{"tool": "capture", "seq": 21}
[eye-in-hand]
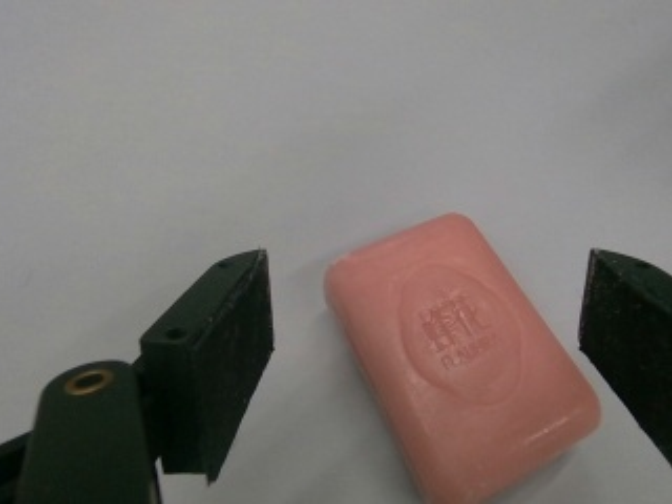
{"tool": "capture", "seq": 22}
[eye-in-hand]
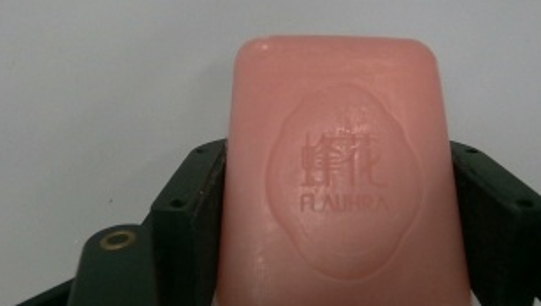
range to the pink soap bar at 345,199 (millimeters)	70
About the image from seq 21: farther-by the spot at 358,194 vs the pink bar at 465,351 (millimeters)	63
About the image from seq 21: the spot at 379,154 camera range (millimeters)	194
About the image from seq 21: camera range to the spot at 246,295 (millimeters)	87
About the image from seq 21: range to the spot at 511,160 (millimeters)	189
